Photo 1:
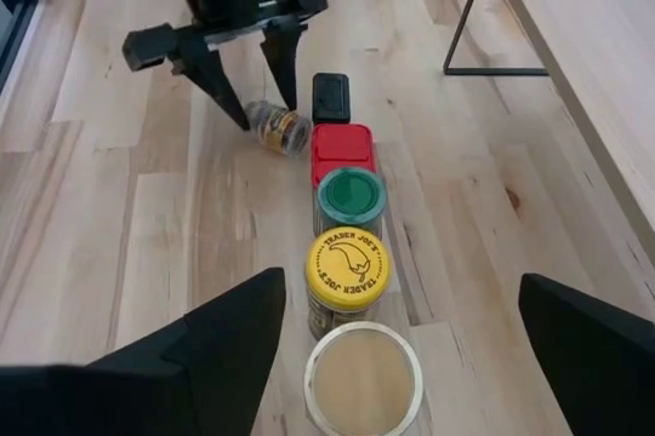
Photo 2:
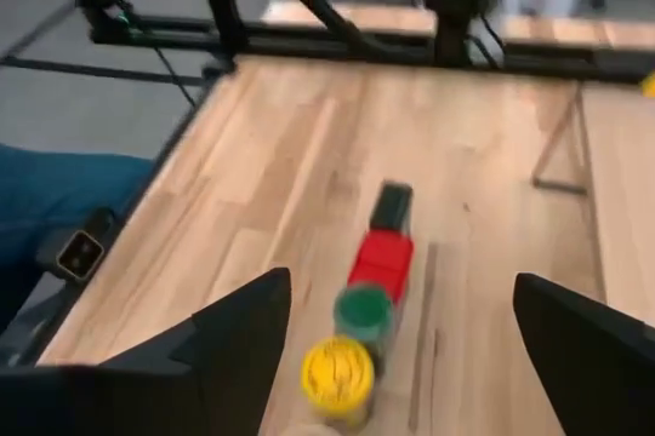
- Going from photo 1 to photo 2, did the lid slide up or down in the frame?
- down
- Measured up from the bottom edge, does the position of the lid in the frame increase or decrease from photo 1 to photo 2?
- decrease
